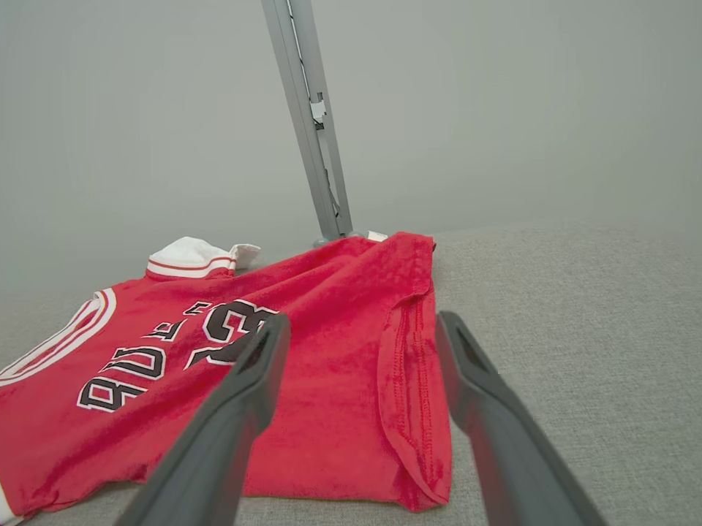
Depth comparison of the point at (604, 83) and the garment at (328, 409): the farther is the point at (604, 83).
The photo places the point at (3, 507) at a depth of 20 cm.
Of the point at (145, 70) and the point at (529, 445), the one with the larger depth is the point at (145, 70).
The point at (494, 446) appears at a camera distance of 7 cm.
The camera sees the point at (393, 310) at a depth of 30 cm.
